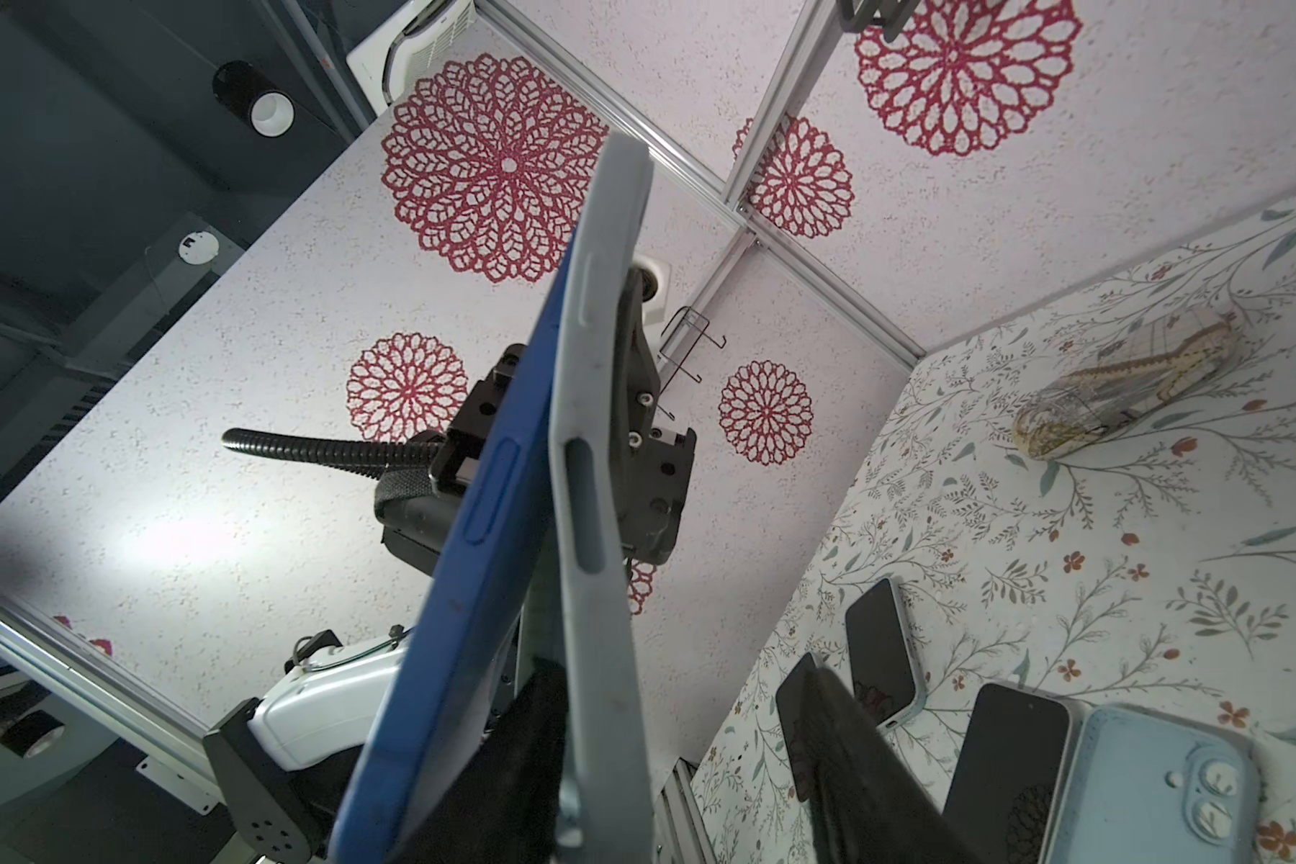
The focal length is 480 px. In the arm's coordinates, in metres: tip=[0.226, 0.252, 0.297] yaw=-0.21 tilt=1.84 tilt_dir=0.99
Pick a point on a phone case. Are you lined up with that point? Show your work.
Phone case: pixel (1159, 799)
Going straight down, the gripper lands: below the picture
Offset right in the picture: about 0.039 m
Offset up in the picture: about 0.146 m
Picture right, in the arm's axes = (cos(yaw), sin(yaw)) = (cos(-0.21), sin(-0.21)) = (0.978, -0.208)
Picture up, in the arm's axes = (-sin(yaw), cos(yaw)) = (0.208, 0.978)
Move = offset right * picture right + offset up * picture up = 0.039 * (0.978, -0.208) + 0.146 * (0.208, 0.978) = (0.069, 0.135) m
Goal = tip + move = (0.226, 0.252) + (0.069, 0.135) = (0.295, 0.387) m
Length of the move = sqrt(0.069^2 + 0.135^2) = 0.152 m
Lined up (within 0.02 m)? 0.152 >= 0.02, so no
